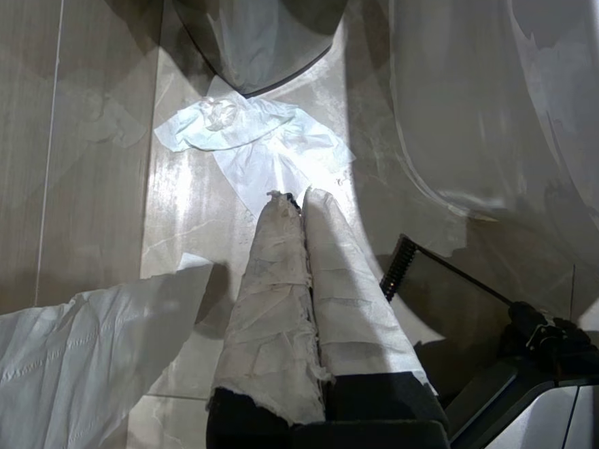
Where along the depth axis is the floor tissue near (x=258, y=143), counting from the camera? 61.6 centimetres
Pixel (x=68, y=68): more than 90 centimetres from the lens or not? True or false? false
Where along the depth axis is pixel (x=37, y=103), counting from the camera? 31.4 centimetres
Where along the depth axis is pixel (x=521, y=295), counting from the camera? 64.2 centimetres
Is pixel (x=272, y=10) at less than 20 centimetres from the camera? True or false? false
